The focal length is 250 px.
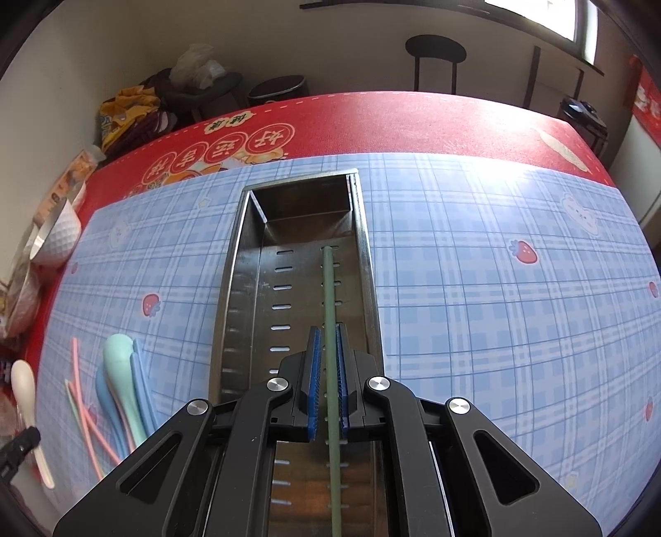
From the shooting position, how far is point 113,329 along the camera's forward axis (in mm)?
200

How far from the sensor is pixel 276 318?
18.1 centimetres

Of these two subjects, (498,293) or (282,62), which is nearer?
(498,293)

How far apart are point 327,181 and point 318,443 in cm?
18.8

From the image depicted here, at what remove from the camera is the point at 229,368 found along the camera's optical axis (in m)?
0.138

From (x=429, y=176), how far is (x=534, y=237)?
0.122 meters

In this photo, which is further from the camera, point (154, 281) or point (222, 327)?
point (154, 281)

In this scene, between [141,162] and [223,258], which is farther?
[141,162]

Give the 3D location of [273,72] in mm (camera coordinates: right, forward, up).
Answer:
(-227, 827, 868)

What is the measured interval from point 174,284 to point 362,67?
1.087 metres

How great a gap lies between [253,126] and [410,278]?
1.111ft

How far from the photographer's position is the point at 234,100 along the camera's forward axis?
2.933 ft

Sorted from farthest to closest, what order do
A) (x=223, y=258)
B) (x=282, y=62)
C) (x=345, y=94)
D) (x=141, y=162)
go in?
1. (x=282, y=62)
2. (x=141, y=162)
3. (x=345, y=94)
4. (x=223, y=258)

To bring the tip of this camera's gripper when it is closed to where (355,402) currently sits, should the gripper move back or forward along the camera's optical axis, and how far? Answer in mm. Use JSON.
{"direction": "back", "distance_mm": 58}

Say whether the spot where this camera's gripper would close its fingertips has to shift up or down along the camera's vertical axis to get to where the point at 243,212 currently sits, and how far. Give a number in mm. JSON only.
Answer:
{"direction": "up", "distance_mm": 84}

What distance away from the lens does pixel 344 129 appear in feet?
0.969

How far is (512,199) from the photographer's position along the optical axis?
202mm

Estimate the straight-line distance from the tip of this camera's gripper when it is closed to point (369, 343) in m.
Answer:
0.022

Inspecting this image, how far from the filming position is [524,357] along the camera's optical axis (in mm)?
135

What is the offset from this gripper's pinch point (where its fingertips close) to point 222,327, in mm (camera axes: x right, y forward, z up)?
(-62, 12, 5)

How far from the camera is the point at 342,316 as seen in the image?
0.174 m

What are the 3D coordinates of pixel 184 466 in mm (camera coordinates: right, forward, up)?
(-32, 39, -44)

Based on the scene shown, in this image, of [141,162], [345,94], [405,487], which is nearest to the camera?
[405,487]

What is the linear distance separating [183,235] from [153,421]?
189mm

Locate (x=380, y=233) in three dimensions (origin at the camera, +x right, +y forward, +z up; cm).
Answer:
(4.4, 20.4, 3.4)

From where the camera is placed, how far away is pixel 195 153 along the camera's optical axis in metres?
0.339

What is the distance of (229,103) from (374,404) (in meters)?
1.242
